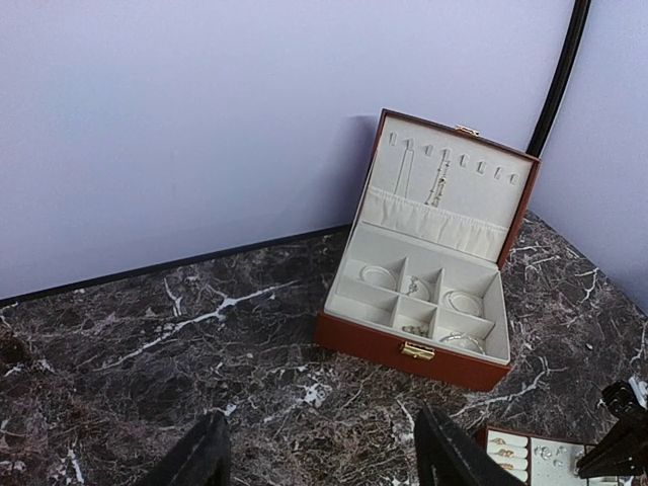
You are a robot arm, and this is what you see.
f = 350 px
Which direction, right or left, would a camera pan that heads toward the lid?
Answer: Right
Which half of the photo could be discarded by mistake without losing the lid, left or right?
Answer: Left
